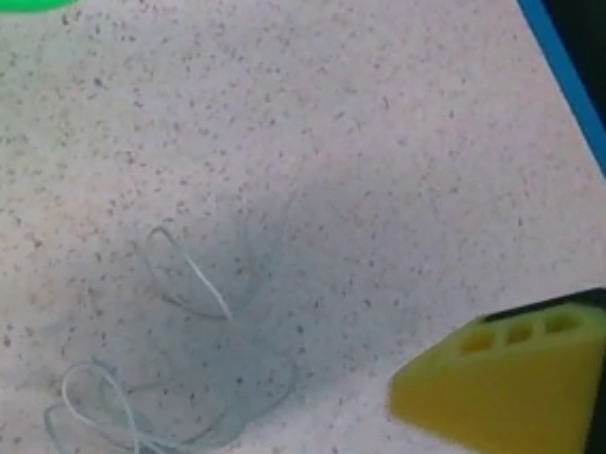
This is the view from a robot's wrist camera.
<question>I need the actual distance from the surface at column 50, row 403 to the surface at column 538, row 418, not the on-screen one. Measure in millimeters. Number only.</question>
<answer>165</answer>
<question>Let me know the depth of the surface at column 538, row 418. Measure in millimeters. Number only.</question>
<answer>246</answer>
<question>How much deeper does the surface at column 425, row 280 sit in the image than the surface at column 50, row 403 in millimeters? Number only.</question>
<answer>168</answer>
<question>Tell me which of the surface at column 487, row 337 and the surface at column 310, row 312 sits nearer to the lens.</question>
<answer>surface at column 487, row 337</answer>
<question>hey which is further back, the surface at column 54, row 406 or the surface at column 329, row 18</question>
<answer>surface at column 329, row 18</answer>
